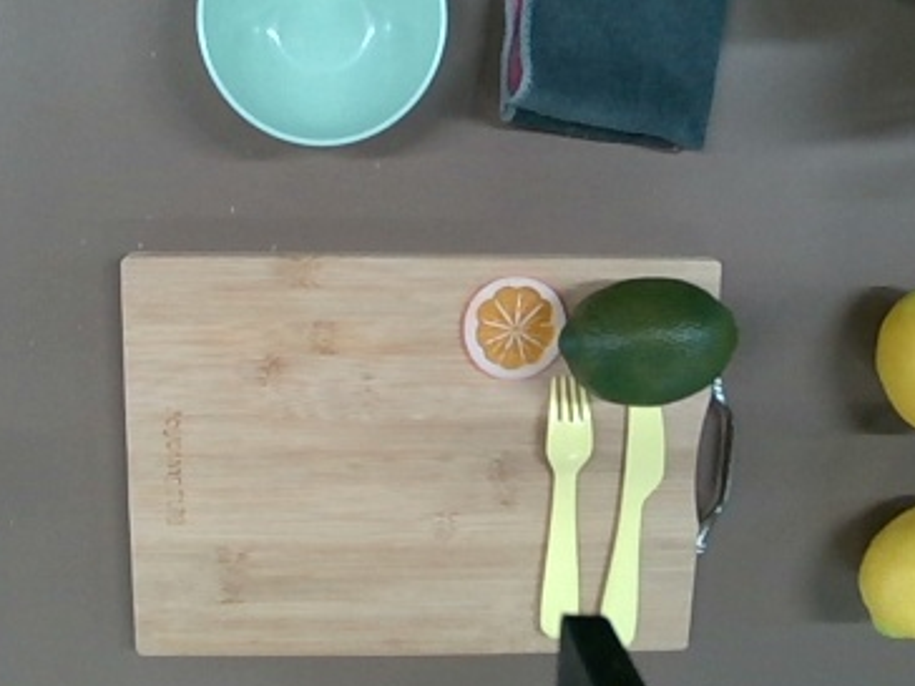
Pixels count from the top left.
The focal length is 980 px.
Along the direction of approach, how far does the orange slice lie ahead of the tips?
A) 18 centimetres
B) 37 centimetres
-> B) 37 centimetres
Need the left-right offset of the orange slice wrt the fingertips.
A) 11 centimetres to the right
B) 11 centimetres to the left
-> A) 11 centimetres to the right
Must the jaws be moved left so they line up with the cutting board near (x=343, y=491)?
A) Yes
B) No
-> B) No
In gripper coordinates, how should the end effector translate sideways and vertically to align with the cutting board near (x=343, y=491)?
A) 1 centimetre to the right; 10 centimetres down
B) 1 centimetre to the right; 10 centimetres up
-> A) 1 centimetre to the right; 10 centimetres down
